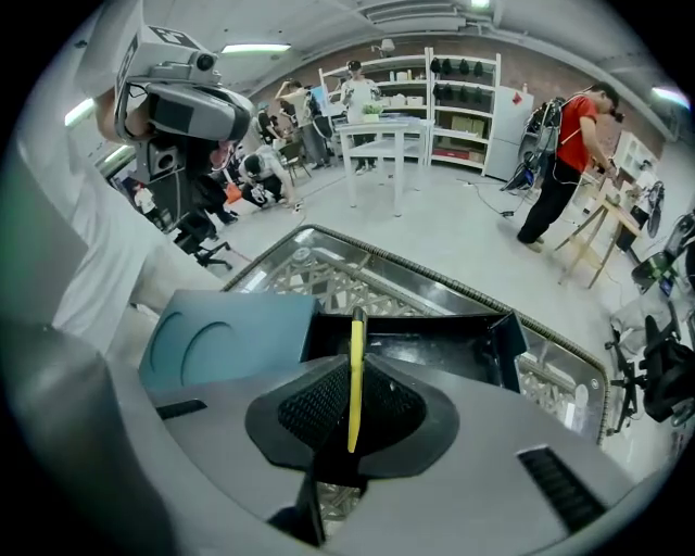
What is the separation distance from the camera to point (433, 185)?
184.2 cm

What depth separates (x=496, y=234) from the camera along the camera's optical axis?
1159 mm

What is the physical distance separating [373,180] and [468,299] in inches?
93.11

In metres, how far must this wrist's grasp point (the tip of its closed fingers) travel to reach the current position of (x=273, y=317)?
0.066

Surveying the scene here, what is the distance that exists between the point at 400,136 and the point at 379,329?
51.89 inches

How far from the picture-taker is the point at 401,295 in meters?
0.219

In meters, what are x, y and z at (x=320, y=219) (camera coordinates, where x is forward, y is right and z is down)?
(1.603, -0.341, -0.583)

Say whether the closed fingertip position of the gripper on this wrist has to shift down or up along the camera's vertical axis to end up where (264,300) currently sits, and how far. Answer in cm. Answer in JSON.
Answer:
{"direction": "up", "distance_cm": 3.2}

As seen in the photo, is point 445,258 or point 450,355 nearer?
point 450,355

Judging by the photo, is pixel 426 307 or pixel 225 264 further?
pixel 225 264

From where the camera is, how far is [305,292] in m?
0.240

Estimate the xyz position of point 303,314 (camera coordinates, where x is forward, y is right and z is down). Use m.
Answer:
(0.125, -0.040, 0.030)

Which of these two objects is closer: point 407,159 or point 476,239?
point 476,239

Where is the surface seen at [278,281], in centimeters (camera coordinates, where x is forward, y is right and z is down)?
(26.0, -12.7, 0.8)

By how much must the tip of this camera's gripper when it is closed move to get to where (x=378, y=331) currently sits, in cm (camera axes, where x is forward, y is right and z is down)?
(6.4, 3.3, 0.6)

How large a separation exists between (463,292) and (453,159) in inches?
124.87

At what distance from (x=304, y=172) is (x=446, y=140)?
2.787m

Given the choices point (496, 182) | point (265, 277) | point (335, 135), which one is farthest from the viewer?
point (335, 135)

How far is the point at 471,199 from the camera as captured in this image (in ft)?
5.085

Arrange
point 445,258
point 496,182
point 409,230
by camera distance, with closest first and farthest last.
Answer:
point 445,258
point 409,230
point 496,182

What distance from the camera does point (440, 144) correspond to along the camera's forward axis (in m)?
2.235

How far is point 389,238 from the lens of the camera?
1.274 metres

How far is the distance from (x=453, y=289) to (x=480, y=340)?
82mm

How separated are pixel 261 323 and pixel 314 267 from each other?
0.507 ft

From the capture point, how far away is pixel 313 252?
0.288 m

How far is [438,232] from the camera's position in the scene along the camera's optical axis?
4.085 ft

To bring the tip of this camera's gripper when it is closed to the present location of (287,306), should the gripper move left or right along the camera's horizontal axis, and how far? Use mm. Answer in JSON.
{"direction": "left", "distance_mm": 50}
